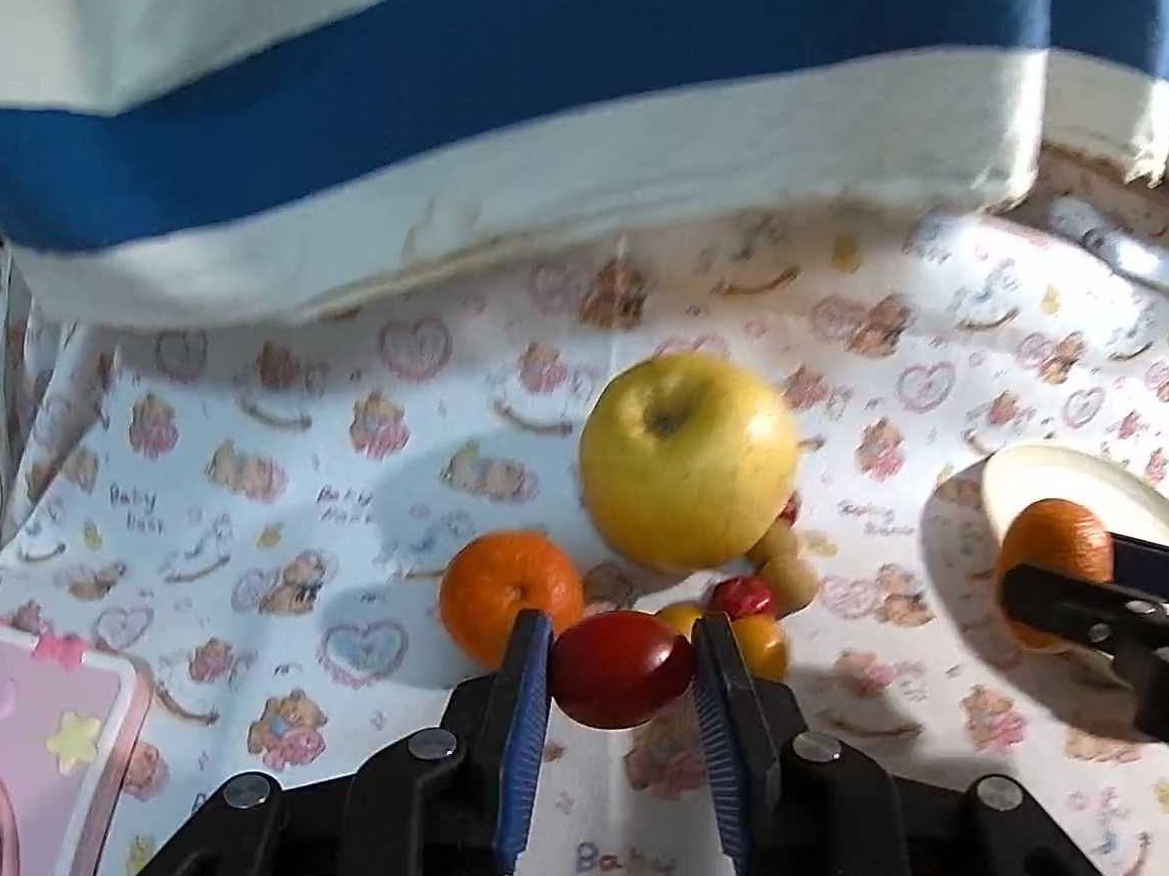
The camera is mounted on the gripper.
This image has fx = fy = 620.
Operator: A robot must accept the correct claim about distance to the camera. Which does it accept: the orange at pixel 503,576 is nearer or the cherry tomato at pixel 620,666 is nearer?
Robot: the cherry tomato is nearer
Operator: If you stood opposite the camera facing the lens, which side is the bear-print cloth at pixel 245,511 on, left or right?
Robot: right
